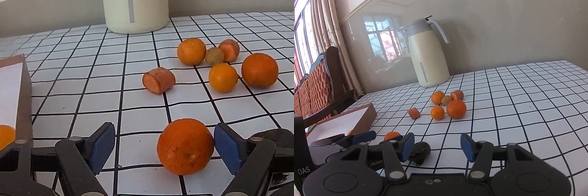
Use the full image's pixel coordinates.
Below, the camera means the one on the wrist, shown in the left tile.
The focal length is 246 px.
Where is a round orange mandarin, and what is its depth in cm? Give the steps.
Pixel: (185, 146)
Edge pixels: (172, 173), (197, 120)
Size in pixels = √((197 − 172)² + (173 − 120)²) = 59 px
True size ≈ 3.9 cm
Distance = focal length × true size / size in pixels = 246 × 3.9 / 59 = 16.3 cm
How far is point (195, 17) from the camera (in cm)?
54.5
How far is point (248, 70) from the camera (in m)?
0.25
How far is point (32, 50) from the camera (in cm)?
42.1
